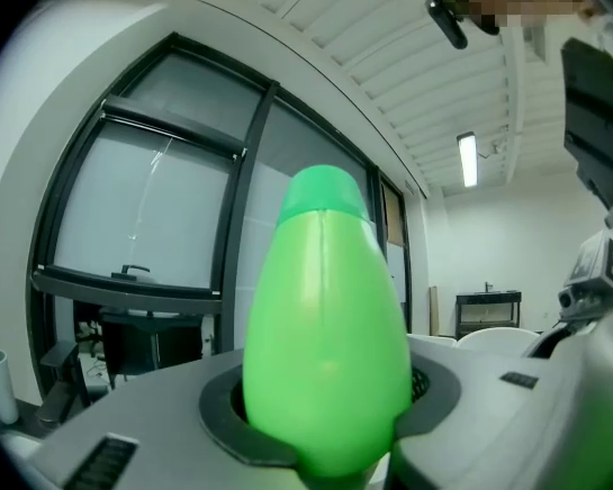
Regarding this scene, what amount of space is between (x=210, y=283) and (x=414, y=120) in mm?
2482

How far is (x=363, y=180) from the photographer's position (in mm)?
1902

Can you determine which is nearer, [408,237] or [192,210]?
[192,210]

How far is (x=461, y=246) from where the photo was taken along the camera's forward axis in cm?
225.1

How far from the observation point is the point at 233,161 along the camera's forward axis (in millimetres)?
876

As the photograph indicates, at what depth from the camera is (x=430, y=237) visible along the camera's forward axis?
2451 mm

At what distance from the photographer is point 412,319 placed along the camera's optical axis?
7.100ft

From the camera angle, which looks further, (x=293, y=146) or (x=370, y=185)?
(x=370, y=185)

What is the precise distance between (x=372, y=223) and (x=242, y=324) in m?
1.68

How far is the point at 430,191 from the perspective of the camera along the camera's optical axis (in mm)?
2709

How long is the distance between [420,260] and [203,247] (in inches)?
105.54

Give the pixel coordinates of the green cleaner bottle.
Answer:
(325, 336)

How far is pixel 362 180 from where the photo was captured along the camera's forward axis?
189.1 centimetres

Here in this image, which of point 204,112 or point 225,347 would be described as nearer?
point 225,347

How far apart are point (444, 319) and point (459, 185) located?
8.204ft

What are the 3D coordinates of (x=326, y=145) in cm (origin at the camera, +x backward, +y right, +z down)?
(-153.1, 18.2, -98.7)

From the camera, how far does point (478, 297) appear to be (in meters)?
1.73

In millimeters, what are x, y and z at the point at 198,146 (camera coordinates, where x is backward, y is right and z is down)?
(-764, -581, -518)
